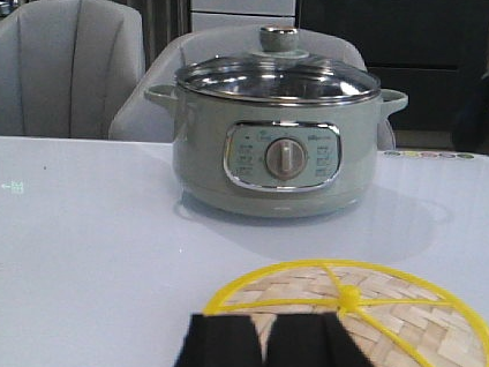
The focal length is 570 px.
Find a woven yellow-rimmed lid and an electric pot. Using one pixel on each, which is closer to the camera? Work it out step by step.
Woven yellow-rimmed lid: at (424, 339), depth ≈ 39.0 cm
Electric pot: at (278, 122), depth ≈ 56.6 cm
Depths: 39.0 < 56.6
Closer: woven yellow-rimmed lid
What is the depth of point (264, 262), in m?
0.549
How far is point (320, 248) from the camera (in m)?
0.579
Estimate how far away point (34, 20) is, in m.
1.479
